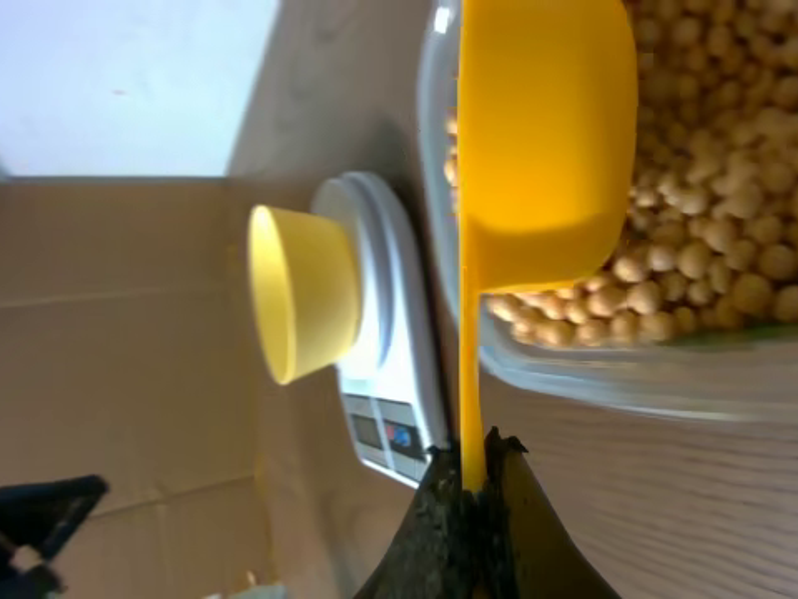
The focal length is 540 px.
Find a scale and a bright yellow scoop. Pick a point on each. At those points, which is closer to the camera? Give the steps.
Scale: at (388, 368), depth: about 35.5 cm
Bright yellow scoop: at (524, 255), depth: about 9.7 cm
Depths: 9.7 < 35.5
Closer to the camera: bright yellow scoop
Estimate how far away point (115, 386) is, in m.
0.979
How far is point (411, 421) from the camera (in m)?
0.339
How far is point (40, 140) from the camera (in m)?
0.843
